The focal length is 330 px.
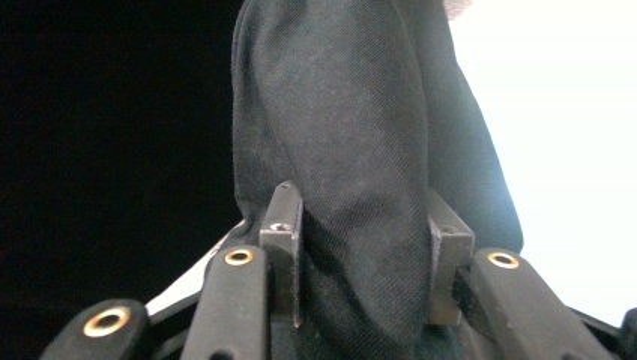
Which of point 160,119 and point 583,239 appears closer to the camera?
point 583,239

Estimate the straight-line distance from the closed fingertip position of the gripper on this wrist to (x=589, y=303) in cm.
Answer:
16.2

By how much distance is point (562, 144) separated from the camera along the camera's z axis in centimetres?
22.6

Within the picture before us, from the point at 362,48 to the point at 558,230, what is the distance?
0.627 ft

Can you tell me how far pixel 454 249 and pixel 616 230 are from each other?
18.1cm

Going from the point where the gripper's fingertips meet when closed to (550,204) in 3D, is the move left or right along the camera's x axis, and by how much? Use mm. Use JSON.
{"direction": "right", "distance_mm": 141}

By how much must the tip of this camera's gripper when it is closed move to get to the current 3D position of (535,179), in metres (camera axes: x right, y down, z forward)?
(0.140, -0.007, 0.110)

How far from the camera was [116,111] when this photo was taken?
0.666 meters

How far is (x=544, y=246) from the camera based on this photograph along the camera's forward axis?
0.198 metres

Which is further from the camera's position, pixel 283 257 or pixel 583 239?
pixel 583 239

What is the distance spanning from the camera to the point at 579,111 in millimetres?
233

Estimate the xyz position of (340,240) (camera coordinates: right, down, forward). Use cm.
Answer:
(0.6, 1.5, 8.1)

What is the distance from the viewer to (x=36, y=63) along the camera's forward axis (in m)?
0.573

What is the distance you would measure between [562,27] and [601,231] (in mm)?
192

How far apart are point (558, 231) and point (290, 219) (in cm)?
19.7

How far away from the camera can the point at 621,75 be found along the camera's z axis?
232mm

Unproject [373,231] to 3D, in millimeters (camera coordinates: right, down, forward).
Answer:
(13, 13, 79)

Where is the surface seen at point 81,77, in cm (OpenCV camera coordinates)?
(-44.5, -19.4, 61.0)

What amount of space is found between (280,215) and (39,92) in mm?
740

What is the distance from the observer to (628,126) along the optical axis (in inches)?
8.32

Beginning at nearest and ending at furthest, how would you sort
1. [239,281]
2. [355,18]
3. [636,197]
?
[239,281] → [355,18] → [636,197]

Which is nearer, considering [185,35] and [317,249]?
[317,249]

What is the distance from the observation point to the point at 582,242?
0.190m

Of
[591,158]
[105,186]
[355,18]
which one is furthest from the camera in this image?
[105,186]

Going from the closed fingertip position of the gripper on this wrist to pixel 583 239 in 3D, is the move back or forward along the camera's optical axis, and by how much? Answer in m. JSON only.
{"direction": "forward", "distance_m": 0.078}

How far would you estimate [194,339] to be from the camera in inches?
1.89

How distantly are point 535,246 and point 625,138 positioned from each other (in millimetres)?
93
